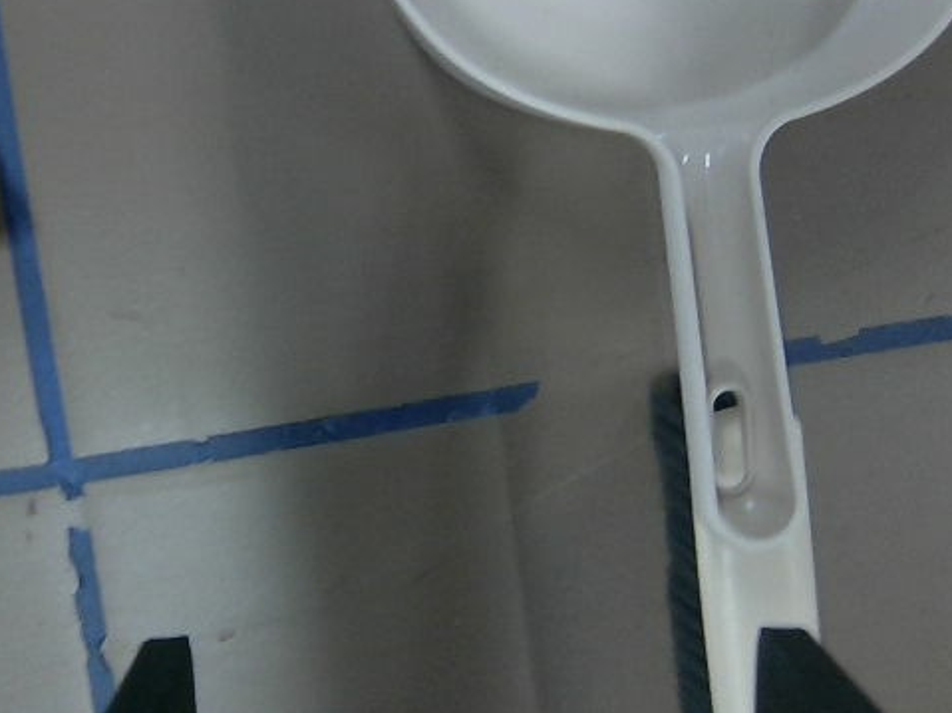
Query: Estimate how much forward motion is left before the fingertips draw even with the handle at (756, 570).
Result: 0.142 meters or so.
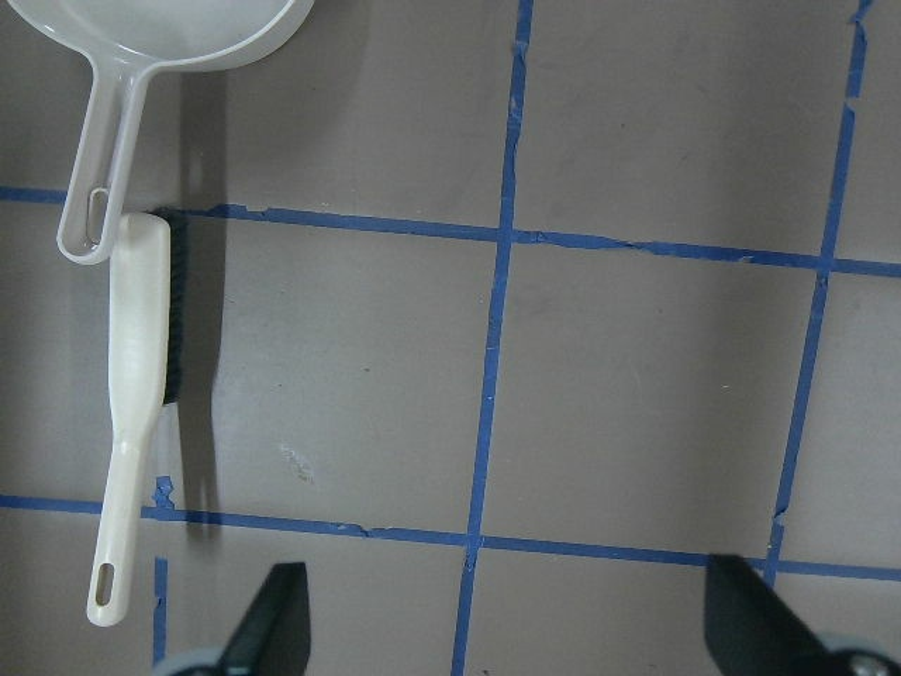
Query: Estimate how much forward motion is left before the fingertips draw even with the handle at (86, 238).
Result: 0.252 meters or so.
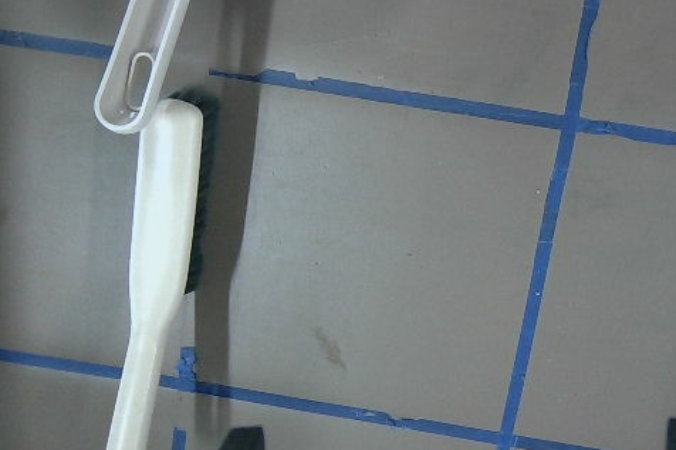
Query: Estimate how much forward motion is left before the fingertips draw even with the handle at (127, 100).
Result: 0.231 meters or so.
